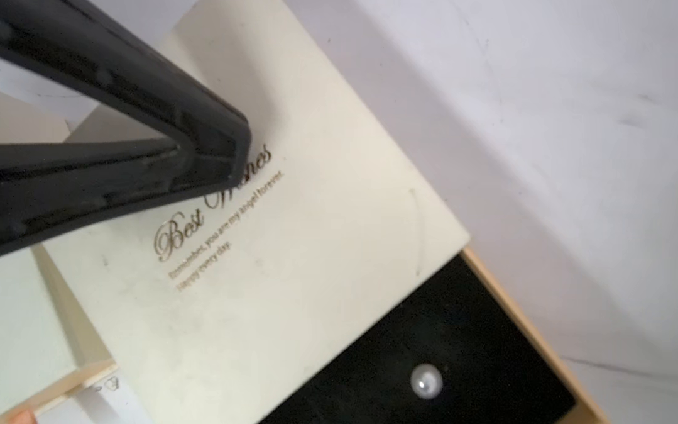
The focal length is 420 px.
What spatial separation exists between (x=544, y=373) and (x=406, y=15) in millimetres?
111

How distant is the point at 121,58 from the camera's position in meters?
0.078

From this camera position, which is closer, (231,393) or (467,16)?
(231,393)

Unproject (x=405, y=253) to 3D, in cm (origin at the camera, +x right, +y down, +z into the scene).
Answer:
(1.6, 1.0, 10.0)

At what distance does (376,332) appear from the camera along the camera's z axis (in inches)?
4.49

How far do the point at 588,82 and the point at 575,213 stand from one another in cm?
3.7

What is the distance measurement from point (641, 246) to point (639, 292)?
1.3 cm

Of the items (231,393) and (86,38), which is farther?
(231,393)

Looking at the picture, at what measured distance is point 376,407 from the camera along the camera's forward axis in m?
0.111

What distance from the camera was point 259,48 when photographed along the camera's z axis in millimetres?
116

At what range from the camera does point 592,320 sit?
12.1 cm

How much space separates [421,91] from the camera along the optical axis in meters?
0.141

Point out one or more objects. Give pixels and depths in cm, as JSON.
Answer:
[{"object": "box", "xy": [280, 209], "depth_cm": 10.9}]

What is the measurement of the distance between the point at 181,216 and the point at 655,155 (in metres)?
0.137

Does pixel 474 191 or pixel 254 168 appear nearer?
pixel 254 168

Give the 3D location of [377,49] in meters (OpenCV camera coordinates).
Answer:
(0.013, -0.049, 0.146)

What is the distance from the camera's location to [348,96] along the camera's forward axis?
0.109m

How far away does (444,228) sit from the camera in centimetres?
9.9
